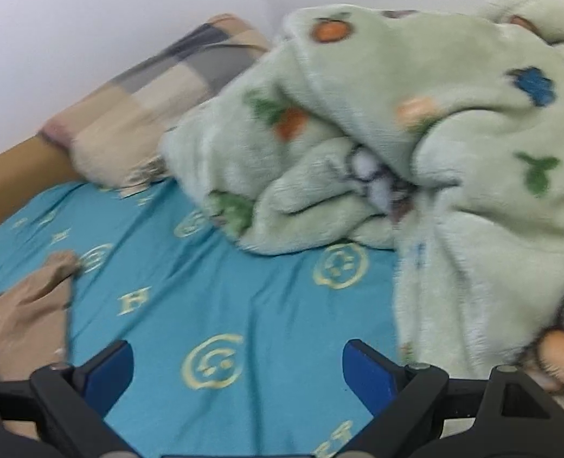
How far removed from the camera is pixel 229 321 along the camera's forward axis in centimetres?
44.5

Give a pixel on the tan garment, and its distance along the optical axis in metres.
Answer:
(10, 327), 0.460 metres

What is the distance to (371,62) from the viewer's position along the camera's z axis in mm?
370

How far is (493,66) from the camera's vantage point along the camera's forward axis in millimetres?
335

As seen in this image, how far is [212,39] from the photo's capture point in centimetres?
106.9

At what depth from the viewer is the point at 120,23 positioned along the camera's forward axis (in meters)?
1.080

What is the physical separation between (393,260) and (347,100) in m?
0.186

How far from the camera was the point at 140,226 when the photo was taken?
70.9 cm

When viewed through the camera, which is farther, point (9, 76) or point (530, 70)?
point (9, 76)

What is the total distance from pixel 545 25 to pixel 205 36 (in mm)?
956

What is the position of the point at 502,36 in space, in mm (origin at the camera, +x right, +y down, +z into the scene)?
(245, -210, 355)

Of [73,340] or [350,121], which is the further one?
[73,340]

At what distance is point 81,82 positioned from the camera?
1100 mm

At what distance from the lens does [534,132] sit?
264mm

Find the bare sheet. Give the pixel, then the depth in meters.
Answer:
[222, 304], 0.474 meters

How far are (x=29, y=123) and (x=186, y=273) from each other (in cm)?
94.8

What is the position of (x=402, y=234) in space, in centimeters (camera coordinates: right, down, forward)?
(12.4, 0.5, 40.4)

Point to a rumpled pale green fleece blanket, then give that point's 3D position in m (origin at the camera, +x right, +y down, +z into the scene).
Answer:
(449, 157), at (0.130, -0.055, 0.290)

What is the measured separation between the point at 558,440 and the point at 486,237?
210 mm

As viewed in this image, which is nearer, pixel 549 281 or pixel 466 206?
pixel 549 281
